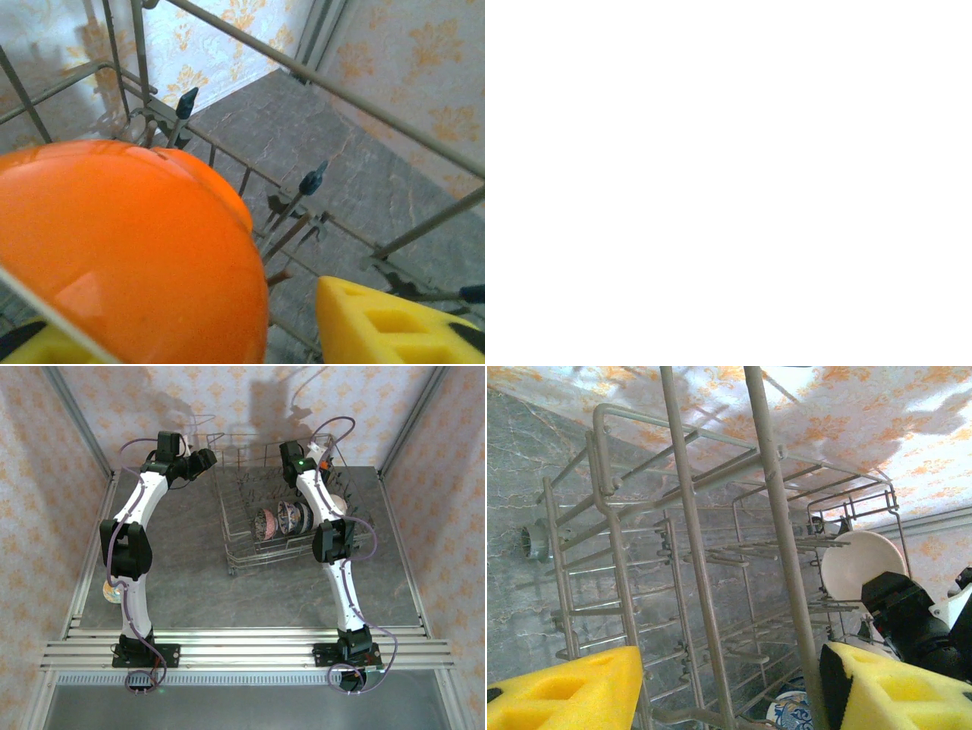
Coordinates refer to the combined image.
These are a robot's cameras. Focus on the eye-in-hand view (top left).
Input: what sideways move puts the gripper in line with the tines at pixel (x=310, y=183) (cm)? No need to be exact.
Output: Right by 3 centimeters.
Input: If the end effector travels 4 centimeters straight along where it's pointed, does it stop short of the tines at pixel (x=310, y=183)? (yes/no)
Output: Yes.
